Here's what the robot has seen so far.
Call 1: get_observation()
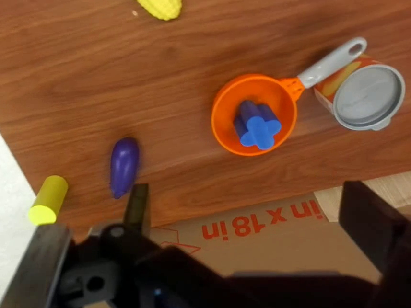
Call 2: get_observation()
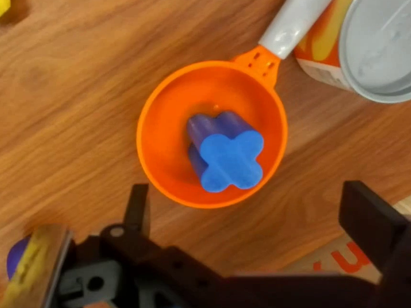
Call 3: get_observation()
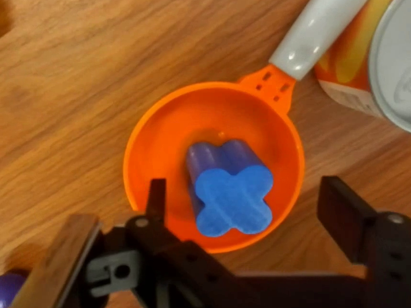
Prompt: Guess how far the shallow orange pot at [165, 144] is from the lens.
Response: 21.1 cm.

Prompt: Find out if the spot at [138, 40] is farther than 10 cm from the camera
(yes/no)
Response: Yes

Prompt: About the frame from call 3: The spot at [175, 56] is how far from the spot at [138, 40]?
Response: 2.2 cm

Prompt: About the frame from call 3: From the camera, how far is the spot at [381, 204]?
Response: That's 24.0 cm.

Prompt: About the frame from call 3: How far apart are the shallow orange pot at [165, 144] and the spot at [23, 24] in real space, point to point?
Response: Estimated: 10.1 cm.

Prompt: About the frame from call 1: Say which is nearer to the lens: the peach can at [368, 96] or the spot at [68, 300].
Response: The spot at [68, 300] sits closer.

